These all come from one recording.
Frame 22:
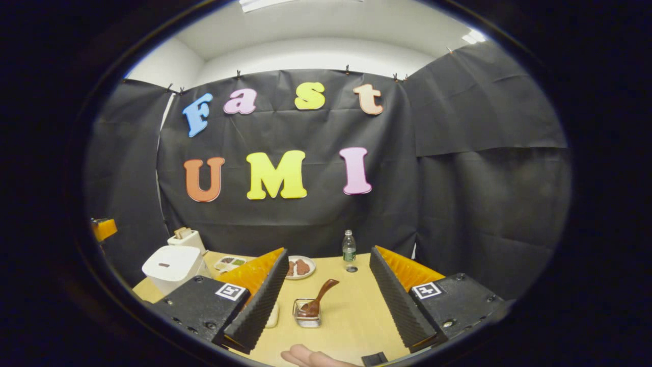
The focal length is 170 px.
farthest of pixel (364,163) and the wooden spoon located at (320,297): Pixel (364,163)
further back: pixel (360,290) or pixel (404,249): Pixel (404,249)
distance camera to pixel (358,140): 94.6 cm
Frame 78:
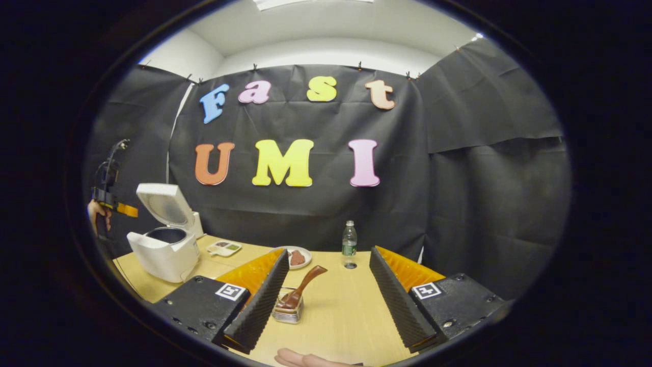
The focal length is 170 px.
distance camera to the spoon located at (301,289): 33.2 cm
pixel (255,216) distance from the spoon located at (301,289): 66.7 cm
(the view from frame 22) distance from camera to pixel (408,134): 95.8 cm
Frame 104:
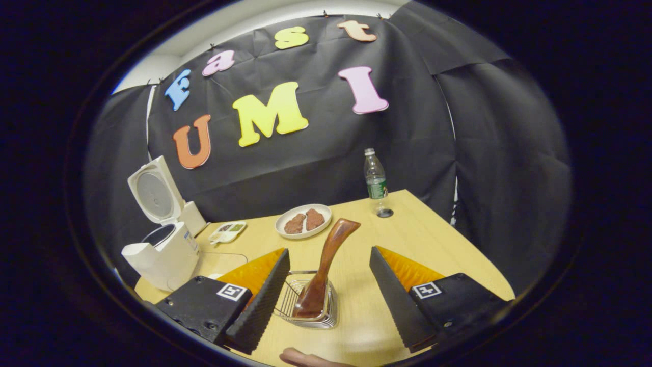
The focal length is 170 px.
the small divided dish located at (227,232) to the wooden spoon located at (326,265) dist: 57.2 cm
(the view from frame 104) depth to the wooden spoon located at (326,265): 19.3 cm
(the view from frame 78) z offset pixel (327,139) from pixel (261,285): 84.2 cm
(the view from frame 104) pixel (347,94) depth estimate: 63.5 cm
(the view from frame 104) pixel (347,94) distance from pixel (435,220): 67.9 cm
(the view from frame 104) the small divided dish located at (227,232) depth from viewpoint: 57.1 cm
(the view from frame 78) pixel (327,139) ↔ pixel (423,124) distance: 66.2 cm
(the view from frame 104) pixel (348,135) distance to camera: 68.7 cm
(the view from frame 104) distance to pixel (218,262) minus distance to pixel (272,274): 28.5 cm
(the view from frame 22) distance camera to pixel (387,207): 97.8 cm
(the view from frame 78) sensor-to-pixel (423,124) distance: 88.2 cm
